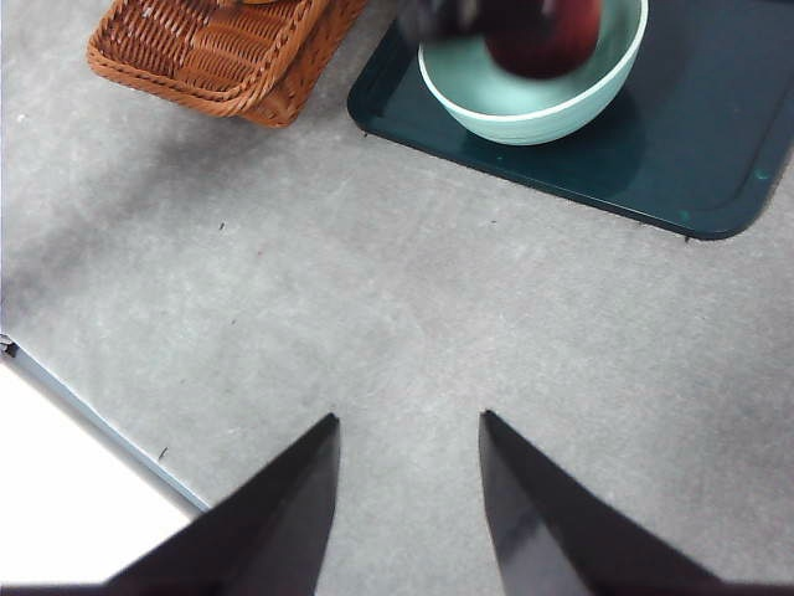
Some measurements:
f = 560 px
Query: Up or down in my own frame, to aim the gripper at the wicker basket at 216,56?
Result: up
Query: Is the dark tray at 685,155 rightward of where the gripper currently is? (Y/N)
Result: Y
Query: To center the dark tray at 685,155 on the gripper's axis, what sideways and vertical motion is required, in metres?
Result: 0.149 m to the right, then 0.033 m up
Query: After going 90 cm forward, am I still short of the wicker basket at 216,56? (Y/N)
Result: N
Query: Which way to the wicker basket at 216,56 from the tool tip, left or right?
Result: left
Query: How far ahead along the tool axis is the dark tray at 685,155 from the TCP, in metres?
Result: 0.205 m
